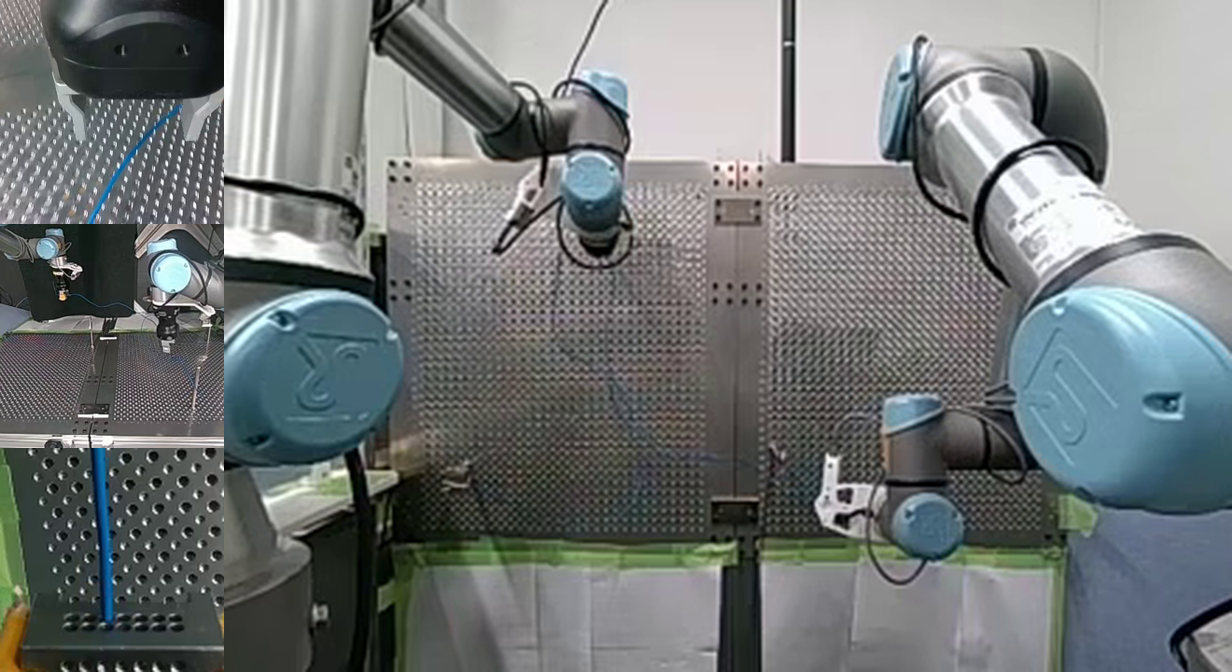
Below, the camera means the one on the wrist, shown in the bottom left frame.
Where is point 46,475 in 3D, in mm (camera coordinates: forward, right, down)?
(428, -50, -64)

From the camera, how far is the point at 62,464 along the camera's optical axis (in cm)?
42.0

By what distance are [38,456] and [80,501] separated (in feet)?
0.150

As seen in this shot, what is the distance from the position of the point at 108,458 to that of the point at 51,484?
0.051 meters

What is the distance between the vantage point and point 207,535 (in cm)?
42.1

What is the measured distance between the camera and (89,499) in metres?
0.430

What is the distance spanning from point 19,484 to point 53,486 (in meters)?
0.026

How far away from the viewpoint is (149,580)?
45.0cm

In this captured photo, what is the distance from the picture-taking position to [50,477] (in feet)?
1.402

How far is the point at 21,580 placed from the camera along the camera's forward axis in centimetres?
47.9

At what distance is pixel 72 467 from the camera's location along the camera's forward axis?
42.0 cm

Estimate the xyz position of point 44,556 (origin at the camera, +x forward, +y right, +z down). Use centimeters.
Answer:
(46.2, -5.5, -0.3)

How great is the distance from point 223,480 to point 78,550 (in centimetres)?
12.8

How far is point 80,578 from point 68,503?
6.6cm

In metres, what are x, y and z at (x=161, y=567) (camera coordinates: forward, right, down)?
(0.442, 0.038, 0.006)

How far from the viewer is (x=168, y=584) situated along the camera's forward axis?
44.8cm

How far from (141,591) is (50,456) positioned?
13.0cm

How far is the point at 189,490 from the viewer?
0.408 metres
